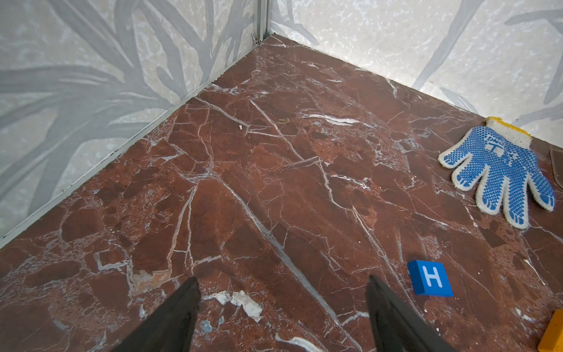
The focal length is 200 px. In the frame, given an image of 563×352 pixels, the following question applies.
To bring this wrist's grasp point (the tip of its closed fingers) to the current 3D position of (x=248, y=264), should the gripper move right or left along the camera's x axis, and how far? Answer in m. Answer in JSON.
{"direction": "left", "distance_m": 0.032}

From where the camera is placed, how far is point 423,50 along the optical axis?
0.401m

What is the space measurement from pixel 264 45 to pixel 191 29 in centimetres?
15.3

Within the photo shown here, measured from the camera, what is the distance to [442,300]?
20.5cm

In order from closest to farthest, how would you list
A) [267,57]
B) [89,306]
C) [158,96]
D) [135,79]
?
1. [89,306]
2. [135,79]
3. [158,96]
4. [267,57]

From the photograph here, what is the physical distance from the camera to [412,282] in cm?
21.0

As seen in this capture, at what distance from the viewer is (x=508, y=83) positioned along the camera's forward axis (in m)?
0.376

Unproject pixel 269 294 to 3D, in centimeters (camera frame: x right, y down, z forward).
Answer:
(-1.1, 10.7, 18.9)

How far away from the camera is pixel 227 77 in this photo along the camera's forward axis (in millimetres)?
360

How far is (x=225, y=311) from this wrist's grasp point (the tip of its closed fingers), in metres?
0.117

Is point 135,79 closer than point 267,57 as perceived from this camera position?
Yes

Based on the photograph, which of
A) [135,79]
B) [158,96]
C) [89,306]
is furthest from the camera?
[158,96]

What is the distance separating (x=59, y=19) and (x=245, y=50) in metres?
0.365

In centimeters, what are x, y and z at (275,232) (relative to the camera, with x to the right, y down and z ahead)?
(-0.5, 6.0, 22.2)

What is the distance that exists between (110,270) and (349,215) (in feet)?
0.831

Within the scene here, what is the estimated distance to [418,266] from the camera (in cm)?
20.6

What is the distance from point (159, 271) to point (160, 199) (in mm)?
73

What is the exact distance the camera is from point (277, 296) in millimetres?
189

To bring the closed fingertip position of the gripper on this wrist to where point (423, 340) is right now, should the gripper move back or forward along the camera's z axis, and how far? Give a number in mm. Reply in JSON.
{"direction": "back", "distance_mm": 35}

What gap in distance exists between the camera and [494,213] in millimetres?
268

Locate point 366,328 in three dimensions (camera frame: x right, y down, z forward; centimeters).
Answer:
(8.0, 13.4, 18.4)

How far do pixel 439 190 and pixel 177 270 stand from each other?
345 millimetres

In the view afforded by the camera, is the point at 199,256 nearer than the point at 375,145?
Yes

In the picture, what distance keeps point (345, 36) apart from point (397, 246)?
0.429 metres

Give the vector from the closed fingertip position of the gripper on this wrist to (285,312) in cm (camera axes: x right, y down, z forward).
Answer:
(0.5, 6.8, 8.9)

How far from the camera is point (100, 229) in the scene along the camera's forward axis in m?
0.201

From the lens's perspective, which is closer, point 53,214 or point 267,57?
point 53,214
